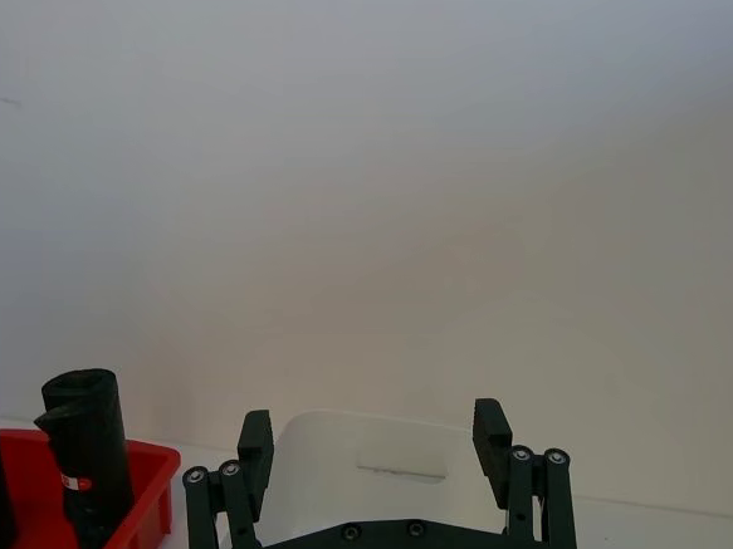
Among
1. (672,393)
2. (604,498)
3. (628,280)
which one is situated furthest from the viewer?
(604,498)

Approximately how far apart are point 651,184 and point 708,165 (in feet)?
0.144

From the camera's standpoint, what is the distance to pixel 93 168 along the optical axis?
45.6 centimetres

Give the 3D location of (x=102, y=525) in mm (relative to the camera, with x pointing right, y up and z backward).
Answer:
(-196, -187, -365)

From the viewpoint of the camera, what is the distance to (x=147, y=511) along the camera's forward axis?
0.366 meters

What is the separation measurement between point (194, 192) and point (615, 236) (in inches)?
14.72

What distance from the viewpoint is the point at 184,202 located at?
45.5 centimetres

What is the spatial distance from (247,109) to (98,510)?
33.6 cm

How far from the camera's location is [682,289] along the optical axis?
0.428 metres

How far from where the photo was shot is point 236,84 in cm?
41.8

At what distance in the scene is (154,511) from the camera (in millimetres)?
399

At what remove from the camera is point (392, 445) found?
0.416 meters

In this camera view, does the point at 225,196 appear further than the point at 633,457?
No

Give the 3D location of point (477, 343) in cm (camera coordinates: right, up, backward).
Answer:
(10.3, -6.4, -46.5)

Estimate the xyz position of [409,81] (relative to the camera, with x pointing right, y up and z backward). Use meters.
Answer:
(0.035, 0.158, -0.401)

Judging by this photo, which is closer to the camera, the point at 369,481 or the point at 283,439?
the point at 283,439

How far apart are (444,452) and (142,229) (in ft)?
1.120

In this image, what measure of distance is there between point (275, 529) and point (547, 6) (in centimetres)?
45.6

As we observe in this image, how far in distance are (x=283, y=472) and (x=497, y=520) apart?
6.96 inches

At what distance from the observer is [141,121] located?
1.433 ft

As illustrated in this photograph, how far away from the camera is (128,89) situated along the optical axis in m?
0.430

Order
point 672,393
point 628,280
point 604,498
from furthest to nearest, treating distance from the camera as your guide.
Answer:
1. point 604,498
2. point 672,393
3. point 628,280
